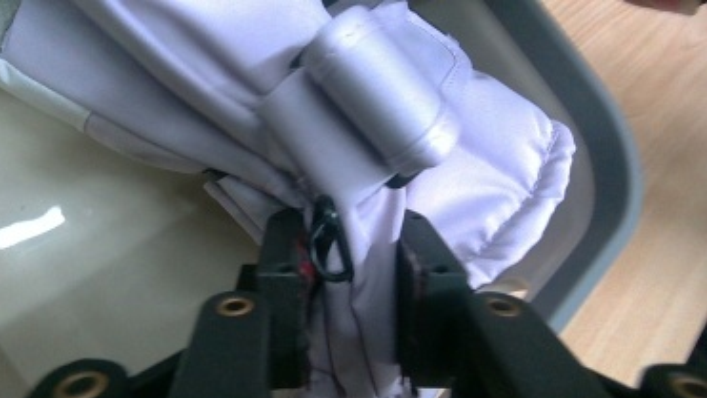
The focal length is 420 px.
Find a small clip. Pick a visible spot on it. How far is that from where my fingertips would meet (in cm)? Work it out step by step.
Where the fingertips would meet: at (340, 256), depth ≈ 11.4 cm
Small clip: at (326, 227), depth ≈ 8.6 cm
Forward = object depth - fingertip depth = 8.6 - 11.4 = -2.8 cm
Right of the fingertips ≈ -0.5 cm
Down from the fingertips ≈ -0.8 cm
Total distance = sqrt(forward^2 + right^2 + down^2) = sqrt((-2.8)^2 + (-0.5)^2 + (-0.8)^2) = 3.0 cm
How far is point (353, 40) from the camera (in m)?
0.077
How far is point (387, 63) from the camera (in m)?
0.077
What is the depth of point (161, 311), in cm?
15.0
